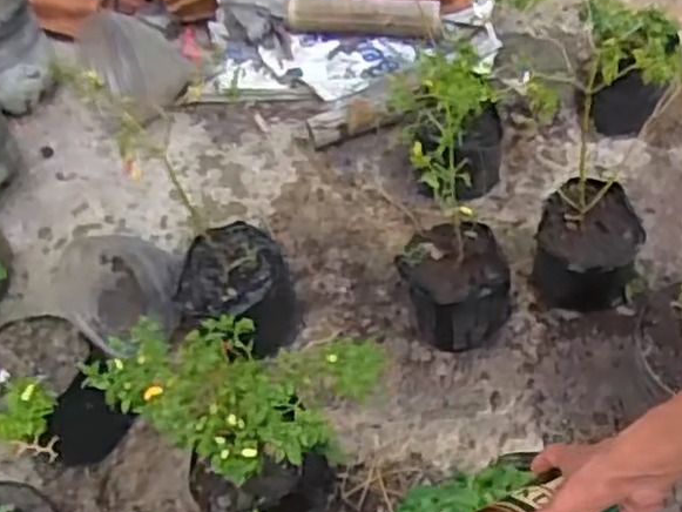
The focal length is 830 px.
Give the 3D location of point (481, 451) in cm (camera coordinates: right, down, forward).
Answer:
(24.7, 34.2, 142.0)

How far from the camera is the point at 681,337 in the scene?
1238mm

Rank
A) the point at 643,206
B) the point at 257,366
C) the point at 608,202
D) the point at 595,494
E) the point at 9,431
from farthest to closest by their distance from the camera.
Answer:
the point at 643,206 → the point at 608,202 → the point at 257,366 → the point at 9,431 → the point at 595,494

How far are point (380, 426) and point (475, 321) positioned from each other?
0.249 m

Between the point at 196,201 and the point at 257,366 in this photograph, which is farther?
the point at 196,201

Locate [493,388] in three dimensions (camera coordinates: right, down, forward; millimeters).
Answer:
(274, 237, 1458)

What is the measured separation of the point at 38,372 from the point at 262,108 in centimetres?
81.2

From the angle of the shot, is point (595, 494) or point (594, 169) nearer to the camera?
point (595, 494)

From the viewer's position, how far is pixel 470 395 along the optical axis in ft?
4.786

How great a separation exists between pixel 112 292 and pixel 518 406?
0.786 metres

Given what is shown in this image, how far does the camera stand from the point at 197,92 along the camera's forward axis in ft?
6.327

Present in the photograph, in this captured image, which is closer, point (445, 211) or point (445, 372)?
point (445, 372)

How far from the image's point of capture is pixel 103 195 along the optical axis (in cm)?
184.0

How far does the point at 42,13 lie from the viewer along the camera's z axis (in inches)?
81.30

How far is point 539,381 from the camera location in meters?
1.459

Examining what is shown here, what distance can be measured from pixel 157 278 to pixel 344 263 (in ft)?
1.186

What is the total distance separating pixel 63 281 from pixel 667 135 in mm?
1255

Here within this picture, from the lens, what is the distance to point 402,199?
1.746m

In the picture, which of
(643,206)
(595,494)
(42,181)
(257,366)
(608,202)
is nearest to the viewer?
(595,494)

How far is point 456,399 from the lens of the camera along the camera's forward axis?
1.457 metres

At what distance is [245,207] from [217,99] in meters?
0.313

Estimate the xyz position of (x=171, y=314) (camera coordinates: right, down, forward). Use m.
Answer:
(-0.276, 0.099, 1.435)

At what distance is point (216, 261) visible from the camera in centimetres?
146.6
